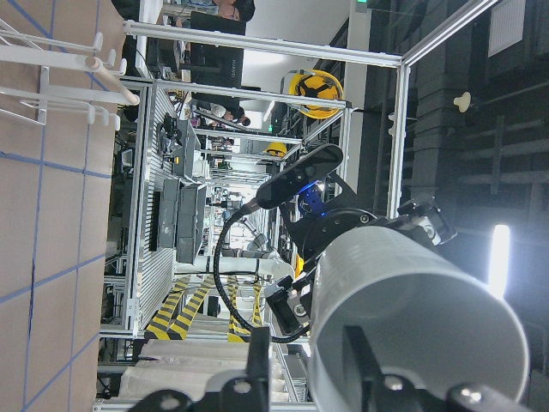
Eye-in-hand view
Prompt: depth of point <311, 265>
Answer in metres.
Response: I'd estimate 0.289 m.

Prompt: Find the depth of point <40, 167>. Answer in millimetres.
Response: Depth: 771 mm.

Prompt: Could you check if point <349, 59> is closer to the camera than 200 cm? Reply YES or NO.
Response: YES

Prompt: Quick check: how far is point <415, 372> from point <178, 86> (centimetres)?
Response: I'd say 186.6 cm.

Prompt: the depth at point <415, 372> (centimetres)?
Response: That's 19.7 cm.

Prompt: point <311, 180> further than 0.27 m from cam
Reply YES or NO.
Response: YES

